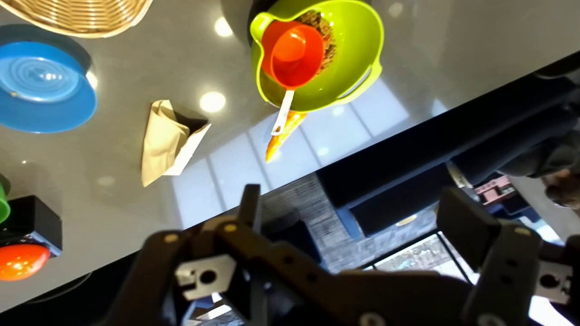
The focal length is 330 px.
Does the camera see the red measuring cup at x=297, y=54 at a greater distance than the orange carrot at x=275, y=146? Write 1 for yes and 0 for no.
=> 0
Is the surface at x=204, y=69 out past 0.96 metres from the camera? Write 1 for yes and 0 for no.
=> 0
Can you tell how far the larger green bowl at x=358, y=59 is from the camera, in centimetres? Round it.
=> Roughly 51 centimetres.
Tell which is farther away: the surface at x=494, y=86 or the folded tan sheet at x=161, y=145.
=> The surface at x=494, y=86 lies farther out.
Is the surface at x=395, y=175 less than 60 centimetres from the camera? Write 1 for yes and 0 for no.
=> 0
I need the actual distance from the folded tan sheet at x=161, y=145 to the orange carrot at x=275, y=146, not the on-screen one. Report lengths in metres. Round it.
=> Approximately 0.21 metres.
